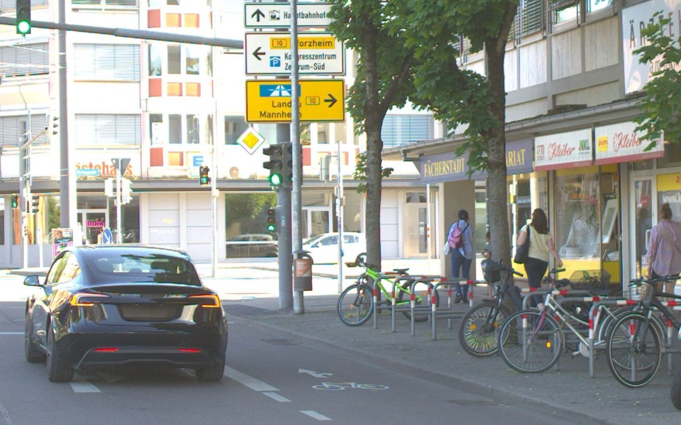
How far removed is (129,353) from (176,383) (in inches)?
59.3

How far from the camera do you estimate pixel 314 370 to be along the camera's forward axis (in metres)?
20.5

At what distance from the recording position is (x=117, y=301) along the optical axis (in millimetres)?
17364

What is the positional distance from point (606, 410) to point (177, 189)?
63154 millimetres

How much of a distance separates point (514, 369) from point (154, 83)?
59241 mm

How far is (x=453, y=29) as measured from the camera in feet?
64.3

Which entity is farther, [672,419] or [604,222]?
[604,222]

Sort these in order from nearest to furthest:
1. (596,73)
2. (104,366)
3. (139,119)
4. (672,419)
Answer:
1. (672,419)
2. (104,366)
3. (596,73)
4. (139,119)

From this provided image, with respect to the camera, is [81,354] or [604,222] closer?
[81,354]

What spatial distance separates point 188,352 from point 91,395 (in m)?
1.03

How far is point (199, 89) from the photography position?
7748 centimetres

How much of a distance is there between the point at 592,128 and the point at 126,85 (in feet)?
168

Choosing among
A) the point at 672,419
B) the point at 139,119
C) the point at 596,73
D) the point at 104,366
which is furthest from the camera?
the point at 139,119

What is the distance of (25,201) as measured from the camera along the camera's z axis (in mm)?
77947

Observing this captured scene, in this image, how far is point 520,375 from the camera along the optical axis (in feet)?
61.6

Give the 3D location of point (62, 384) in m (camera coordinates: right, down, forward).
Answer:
(-2.87, 1.77, 18.23)

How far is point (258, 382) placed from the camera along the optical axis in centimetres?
1892

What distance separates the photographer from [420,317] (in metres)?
28.8

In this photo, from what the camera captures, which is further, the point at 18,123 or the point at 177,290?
the point at 18,123

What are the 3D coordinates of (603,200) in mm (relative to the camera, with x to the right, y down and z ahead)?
(4853, -230, 32690)

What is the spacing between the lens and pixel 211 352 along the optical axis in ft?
57.3

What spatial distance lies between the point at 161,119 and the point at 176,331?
6060 cm

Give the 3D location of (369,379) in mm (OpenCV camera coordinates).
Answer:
(323, 1815, 19382)
